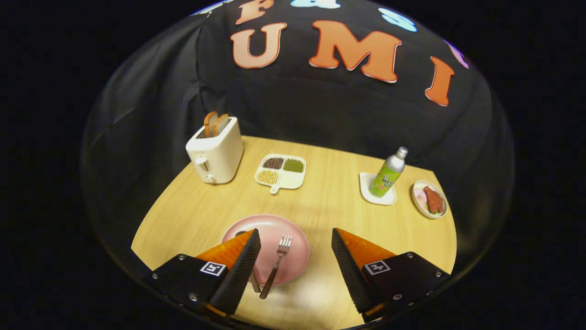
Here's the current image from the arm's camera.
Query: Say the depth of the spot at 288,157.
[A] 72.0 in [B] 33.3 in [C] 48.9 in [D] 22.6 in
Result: [D] 22.6 in
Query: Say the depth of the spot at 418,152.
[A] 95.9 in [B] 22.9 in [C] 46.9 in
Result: [B] 22.9 in
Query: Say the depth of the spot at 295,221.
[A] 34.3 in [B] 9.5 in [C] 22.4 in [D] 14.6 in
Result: [D] 14.6 in
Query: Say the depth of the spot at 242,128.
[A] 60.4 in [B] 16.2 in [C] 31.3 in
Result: [C] 31.3 in
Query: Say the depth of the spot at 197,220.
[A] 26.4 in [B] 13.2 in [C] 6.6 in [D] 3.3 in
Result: [B] 13.2 in
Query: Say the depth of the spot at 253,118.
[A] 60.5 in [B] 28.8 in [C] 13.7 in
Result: [B] 28.8 in
